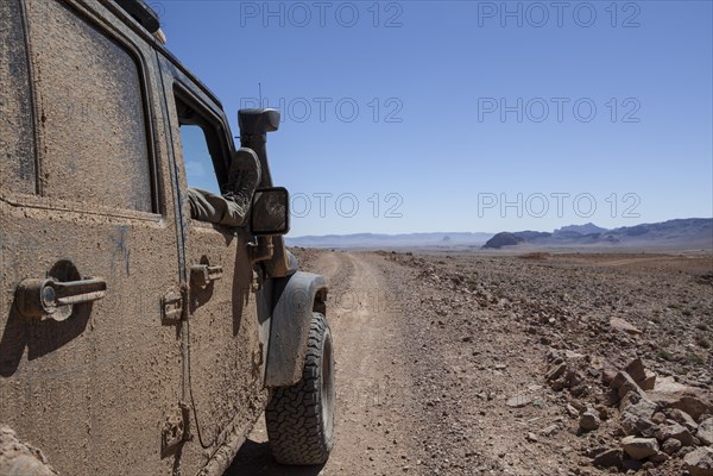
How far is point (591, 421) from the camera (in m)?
4.832
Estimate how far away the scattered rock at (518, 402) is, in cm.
557.8
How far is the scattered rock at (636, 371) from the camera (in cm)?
597.7
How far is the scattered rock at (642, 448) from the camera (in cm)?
410.9
